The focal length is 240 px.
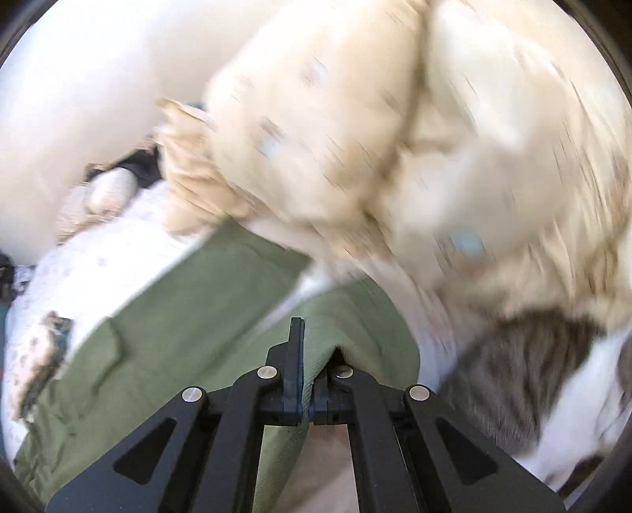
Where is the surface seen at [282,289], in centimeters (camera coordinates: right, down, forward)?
(-3.5, 3.8, 34.3)

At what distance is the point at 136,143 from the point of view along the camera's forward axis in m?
1.08

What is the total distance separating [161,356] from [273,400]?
0.974ft

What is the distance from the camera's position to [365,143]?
0.23m

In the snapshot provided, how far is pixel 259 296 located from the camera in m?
0.34

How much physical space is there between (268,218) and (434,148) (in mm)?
332

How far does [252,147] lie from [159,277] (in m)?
0.29

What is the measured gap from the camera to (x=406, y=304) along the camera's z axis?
0.28 m

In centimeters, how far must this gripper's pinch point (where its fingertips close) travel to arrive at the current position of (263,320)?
19.4

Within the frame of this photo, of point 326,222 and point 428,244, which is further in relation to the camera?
point 326,222

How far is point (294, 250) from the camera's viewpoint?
0.39m

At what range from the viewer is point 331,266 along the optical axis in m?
0.35

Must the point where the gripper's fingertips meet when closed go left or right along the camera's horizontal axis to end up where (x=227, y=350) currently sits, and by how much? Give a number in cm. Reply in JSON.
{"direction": "left", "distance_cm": 9.9}

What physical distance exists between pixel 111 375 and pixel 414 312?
45.2cm

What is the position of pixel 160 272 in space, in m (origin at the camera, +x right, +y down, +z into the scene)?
(-0.288, 0.019, 0.422)

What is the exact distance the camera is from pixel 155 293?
0.37 meters

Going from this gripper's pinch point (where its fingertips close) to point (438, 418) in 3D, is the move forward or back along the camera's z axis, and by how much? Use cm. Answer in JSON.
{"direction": "back", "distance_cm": 7.5}

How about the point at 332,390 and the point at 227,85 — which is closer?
the point at 332,390

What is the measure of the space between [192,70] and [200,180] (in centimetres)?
97.6

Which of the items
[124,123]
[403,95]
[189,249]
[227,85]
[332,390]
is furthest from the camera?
[124,123]

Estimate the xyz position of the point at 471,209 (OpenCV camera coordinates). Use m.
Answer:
(0.136, -0.044, 0.166)

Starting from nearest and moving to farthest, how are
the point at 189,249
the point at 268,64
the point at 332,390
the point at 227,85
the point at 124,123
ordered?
the point at 332,390
the point at 268,64
the point at 227,85
the point at 189,249
the point at 124,123

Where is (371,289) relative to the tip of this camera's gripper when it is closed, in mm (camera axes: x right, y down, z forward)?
(74, -5, 146)

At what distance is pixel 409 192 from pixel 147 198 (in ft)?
2.87

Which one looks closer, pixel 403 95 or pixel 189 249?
pixel 403 95

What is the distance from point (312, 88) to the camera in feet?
0.72

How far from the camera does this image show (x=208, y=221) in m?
0.47
